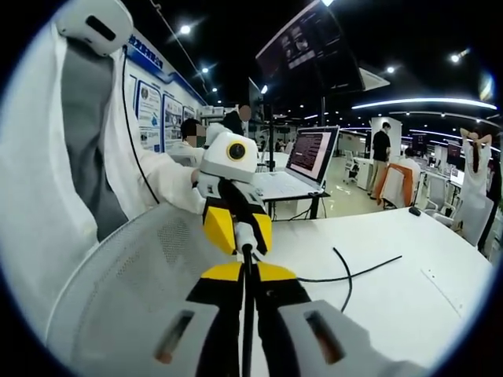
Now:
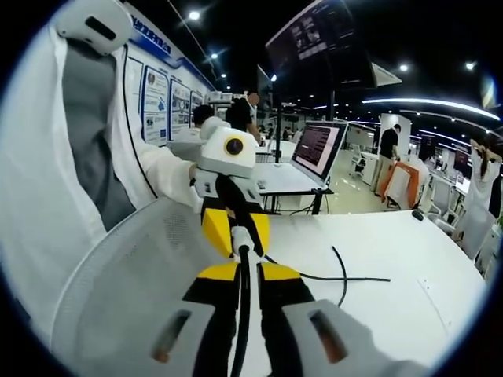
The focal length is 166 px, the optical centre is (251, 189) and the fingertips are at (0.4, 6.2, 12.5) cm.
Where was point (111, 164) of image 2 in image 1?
[103, 171]
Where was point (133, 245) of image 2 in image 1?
[133, 250]
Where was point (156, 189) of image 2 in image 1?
[157, 194]
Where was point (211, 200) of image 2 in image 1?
[214, 200]
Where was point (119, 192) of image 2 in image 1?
[111, 200]
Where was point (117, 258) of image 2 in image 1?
[117, 262]
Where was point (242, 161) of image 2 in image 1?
[244, 166]
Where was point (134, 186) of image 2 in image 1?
[128, 194]
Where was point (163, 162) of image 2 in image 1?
[164, 166]
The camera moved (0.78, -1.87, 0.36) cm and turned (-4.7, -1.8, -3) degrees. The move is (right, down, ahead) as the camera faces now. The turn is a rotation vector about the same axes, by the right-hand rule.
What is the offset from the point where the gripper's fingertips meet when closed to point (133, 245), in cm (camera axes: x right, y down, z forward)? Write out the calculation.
Same point in image 1: (133, 250)
Lens distortion: too large to triangulate
Depth: about 17.4 cm
Right of the camera: about -16.1 cm
Down from the camera: about 7.7 cm
Offset = (right, down, depth) - fingertips = (-16.1, 7.7, 17.4) - (0.4, 6.2, 12.5) = (-16.5, 1.5, 4.9) cm
Is that point where the fingertips would close? no
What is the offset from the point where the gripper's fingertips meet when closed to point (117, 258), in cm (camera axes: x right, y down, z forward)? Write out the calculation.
Same point in image 1: (117, 262)
Lens distortion: too large to triangulate
Depth: about 14.2 cm
Right of the camera: about -16.7 cm
Down from the camera: about 8.6 cm
Offset = (right, down, depth) - fingertips = (-16.7, 8.6, 14.2) - (0.4, 6.2, 12.5) = (-17.1, 2.4, 1.7) cm
Is that point where the fingertips would close? no
